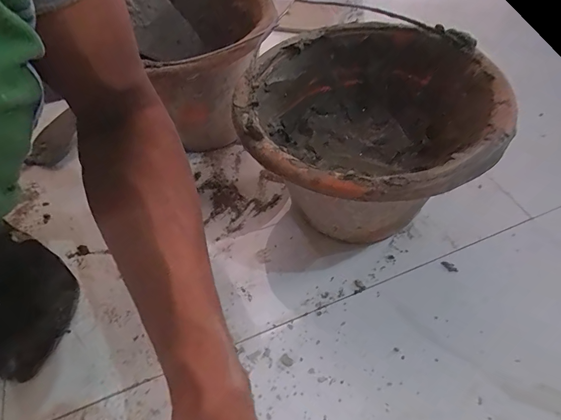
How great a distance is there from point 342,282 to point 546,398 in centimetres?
21.2

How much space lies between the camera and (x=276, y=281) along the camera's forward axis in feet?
1.409

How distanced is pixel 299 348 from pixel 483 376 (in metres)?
0.178

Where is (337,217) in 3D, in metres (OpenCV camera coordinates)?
(0.061, 0.008, 0.398)

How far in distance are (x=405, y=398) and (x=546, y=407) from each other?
12.5 cm

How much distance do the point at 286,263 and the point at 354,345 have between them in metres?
0.121

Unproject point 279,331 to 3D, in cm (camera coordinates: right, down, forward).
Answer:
(-0.1, 12.8, 38.8)

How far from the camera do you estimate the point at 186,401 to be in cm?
17.9

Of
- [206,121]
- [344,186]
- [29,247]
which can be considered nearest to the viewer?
[344,186]

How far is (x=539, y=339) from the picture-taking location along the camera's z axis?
0.370 m

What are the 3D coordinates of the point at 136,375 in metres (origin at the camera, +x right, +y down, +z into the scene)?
(-0.144, 0.166, 0.370)

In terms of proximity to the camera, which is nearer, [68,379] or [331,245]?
[68,379]

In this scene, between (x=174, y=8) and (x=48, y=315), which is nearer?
(x=48, y=315)

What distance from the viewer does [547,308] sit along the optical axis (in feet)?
1.274

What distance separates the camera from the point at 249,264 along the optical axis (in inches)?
17.40

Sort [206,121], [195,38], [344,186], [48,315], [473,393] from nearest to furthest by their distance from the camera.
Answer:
[344,186], [473,393], [48,315], [206,121], [195,38]

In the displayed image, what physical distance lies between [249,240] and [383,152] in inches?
8.01

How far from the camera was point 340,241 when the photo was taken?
454 millimetres

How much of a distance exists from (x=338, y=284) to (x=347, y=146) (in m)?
0.179

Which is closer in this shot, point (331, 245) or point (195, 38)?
point (331, 245)

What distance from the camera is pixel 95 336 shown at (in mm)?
396

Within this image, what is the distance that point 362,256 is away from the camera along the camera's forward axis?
44.3 cm

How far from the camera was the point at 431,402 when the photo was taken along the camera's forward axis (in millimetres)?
342
